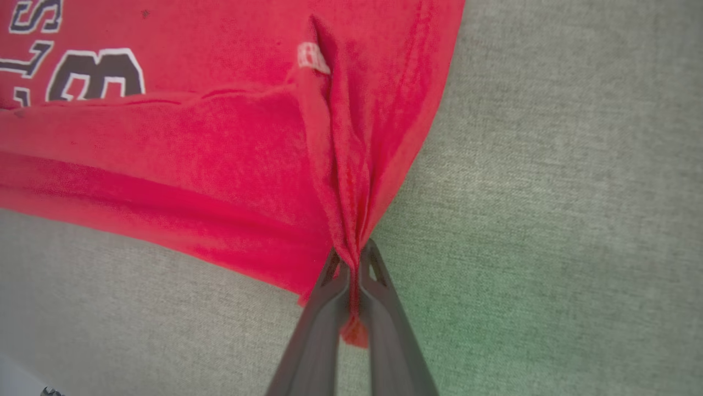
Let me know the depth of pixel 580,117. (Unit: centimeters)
Looks like 9.7 cm.
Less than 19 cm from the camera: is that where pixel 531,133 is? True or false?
True
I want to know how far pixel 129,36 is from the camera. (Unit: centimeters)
Maybe 14.2 cm.
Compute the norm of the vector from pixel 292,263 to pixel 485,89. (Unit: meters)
About 0.106 m, straight-line.
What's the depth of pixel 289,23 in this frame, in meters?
About 0.122 m from the camera.
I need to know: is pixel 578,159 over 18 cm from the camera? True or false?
False
